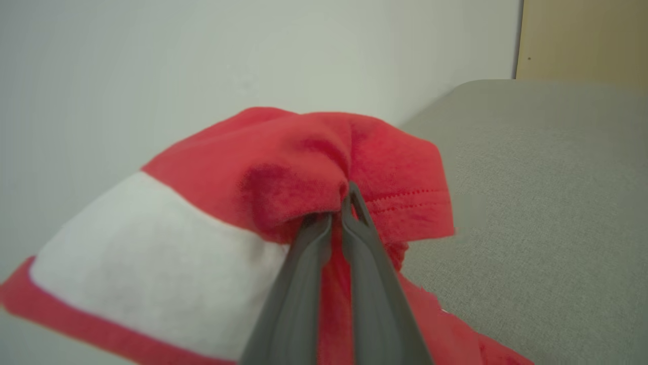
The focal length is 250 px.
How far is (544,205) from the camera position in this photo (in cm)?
34.4

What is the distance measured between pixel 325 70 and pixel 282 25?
11.9cm

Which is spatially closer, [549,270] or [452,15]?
[549,270]

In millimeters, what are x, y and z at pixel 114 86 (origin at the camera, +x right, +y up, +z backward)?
(-270, 121, -305)

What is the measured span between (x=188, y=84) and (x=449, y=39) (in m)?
0.69

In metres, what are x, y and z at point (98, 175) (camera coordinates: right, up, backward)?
(-0.318, 0.008, -0.335)

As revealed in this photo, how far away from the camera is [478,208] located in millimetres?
364

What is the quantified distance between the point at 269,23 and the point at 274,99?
119 mm

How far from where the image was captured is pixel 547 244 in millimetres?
301

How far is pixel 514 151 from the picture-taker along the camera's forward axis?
1.452 ft

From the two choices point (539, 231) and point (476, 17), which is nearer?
point (539, 231)

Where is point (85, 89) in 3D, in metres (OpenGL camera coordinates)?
(-0.293, 0.112, -0.288)

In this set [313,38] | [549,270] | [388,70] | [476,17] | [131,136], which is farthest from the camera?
[476,17]

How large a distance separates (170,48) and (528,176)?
566 mm

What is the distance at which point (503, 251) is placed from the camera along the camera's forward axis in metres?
0.30

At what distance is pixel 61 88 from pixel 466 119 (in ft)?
2.31

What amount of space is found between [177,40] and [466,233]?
47.1 cm

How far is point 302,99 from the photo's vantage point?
48.3 centimetres

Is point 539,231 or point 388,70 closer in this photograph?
point 539,231

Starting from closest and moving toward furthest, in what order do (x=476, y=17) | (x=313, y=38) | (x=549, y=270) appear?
(x=549, y=270)
(x=313, y=38)
(x=476, y=17)

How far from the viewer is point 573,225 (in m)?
0.31

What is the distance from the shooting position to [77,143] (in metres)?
0.30

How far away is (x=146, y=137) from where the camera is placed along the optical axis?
1.156 feet
